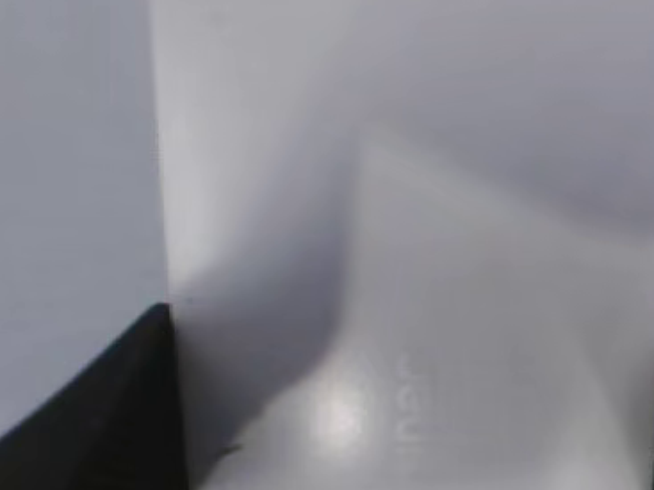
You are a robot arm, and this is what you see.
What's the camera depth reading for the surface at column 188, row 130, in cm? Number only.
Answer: 9.9
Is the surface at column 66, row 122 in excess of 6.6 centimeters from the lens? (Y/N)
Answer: Y
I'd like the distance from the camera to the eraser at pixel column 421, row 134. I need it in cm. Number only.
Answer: 9.5
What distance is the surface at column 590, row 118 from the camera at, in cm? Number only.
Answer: 9.2
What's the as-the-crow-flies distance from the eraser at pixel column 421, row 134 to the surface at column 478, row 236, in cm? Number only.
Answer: 1.4
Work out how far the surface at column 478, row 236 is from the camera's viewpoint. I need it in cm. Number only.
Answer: 9.8
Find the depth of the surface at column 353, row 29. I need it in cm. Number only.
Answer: 9.2
